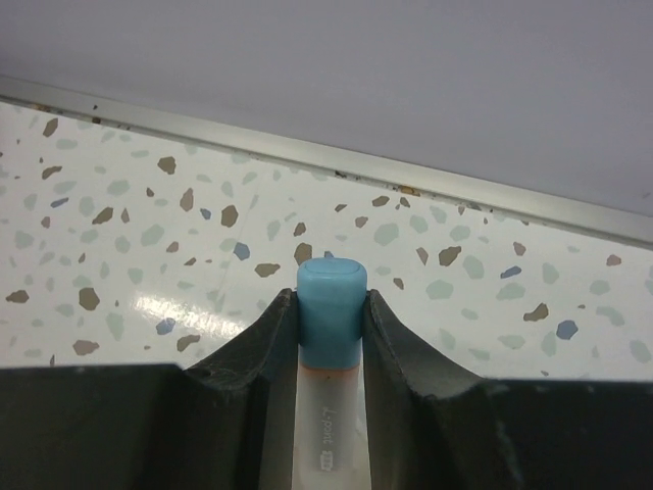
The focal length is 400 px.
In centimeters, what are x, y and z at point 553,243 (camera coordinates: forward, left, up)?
(30.0, -16.5, 0.6)

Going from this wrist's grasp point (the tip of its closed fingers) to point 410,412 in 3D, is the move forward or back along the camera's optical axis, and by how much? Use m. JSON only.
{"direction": "back", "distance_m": 0.097}

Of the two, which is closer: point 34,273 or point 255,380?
point 255,380

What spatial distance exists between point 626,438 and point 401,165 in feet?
1.042

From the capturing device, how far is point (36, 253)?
1.099ft

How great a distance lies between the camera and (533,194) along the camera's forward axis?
31.8 centimetres

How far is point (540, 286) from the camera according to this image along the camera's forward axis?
0.958 ft

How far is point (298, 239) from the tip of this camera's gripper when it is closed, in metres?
0.173

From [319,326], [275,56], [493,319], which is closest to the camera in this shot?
[319,326]

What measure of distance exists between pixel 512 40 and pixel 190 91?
0.261m

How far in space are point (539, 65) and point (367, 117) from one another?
12.4 cm

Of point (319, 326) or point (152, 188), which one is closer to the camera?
point (319, 326)

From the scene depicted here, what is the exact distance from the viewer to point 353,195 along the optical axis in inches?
12.80

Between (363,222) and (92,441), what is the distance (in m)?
0.292

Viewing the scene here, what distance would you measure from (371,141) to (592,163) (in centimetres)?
16.5

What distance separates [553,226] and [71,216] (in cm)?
39.6

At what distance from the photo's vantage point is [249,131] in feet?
1.150

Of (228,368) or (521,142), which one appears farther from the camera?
(521,142)

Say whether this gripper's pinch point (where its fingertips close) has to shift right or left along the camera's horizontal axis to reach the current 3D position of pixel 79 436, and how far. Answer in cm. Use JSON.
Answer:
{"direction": "left", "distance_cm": 1.9}

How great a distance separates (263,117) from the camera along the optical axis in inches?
13.58

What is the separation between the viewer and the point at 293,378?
110 mm

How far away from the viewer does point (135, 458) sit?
0.107 feet

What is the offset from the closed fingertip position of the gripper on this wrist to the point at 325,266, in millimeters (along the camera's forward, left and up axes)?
(-10, 2, 12)

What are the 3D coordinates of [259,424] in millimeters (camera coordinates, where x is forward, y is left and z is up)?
(65, 12, -28)

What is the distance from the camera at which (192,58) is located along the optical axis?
0.335 m

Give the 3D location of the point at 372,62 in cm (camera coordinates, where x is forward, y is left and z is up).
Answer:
(29.0, -2.8, 13.7)

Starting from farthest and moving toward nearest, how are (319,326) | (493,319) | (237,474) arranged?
(493,319)
(319,326)
(237,474)
